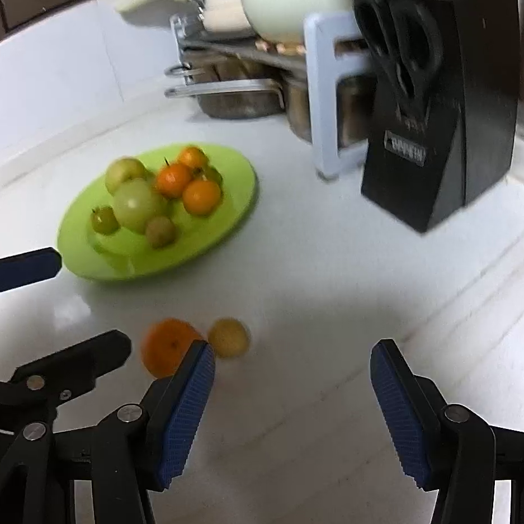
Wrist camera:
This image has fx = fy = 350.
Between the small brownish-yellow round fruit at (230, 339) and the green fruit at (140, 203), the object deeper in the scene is the green fruit.
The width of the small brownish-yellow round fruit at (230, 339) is 3 cm.
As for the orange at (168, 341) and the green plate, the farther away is the green plate.
